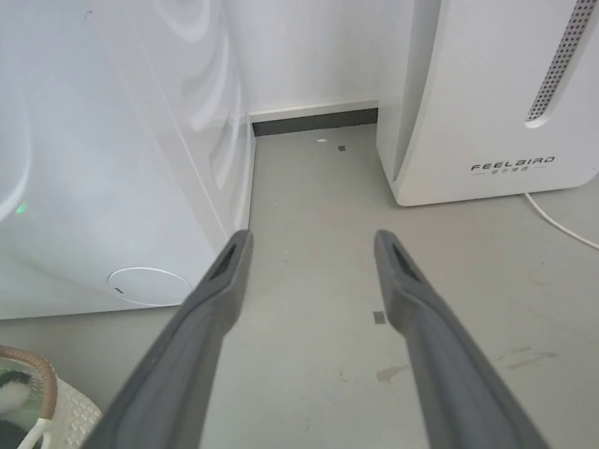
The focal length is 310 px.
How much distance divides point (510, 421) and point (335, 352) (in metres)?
0.42

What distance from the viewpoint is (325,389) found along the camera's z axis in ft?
1.37

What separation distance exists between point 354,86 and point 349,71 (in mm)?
41

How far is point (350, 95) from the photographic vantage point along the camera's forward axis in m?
0.78

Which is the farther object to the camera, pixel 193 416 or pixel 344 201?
pixel 344 201

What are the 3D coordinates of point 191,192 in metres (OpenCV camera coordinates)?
(-0.117, -0.035, 0.336)

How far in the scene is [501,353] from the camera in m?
0.42

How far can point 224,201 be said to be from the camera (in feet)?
1.52

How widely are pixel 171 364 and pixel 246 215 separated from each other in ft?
1.80

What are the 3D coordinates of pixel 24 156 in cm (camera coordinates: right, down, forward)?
(-25.2, -6.2, 27.7)

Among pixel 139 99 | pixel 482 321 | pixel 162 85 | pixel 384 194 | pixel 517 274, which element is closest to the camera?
pixel 139 99

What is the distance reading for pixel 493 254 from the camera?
525mm

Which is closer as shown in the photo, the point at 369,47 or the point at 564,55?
the point at 564,55

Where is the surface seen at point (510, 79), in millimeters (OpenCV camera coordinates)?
(281, -194, 394)

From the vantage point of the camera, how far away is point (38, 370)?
321 millimetres

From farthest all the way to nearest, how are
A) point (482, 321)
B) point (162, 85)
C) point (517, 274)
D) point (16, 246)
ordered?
point (517, 274)
point (482, 321)
point (16, 246)
point (162, 85)

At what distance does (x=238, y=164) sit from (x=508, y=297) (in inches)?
20.26

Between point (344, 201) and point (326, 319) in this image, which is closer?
point (326, 319)

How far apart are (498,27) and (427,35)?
0.08 m

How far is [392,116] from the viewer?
1.780 ft

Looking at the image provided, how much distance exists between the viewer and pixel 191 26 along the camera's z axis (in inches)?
15.82

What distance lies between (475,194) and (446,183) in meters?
0.08

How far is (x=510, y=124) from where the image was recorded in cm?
45.2
